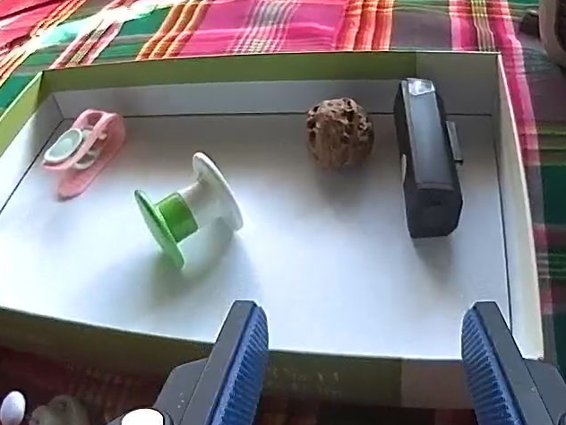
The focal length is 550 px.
### in the photo, does the shallow white tray at column 521, row 204 have to go down or up to get to the walnut at column 339, row 133?
Up.

### Does the walnut at column 339, row 133 exceed the width that fits between gripper fingers opened to 50 millimetres? Answer yes or no.
No.

### right or left: where does the shallow white tray at column 521, row 204 have to go to get to the walnut at column 339, row 133?
Left.

### Taking the pink case at column 92, row 140 as the starting point, is the shallow white tray at column 521, row 204 up or down in the frame?
Down.

### Which way along the image's horizontal axis does the pink case at column 92, row 140 need to go to meet the walnut at column 339, row 133? Reply with left or right.
Right.

